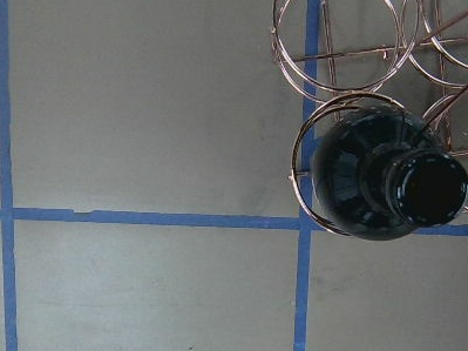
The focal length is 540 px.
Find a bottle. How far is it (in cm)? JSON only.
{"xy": [387, 182], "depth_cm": 20.5}
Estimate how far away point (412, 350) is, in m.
0.46
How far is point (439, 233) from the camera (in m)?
0.45
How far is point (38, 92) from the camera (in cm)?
43.0
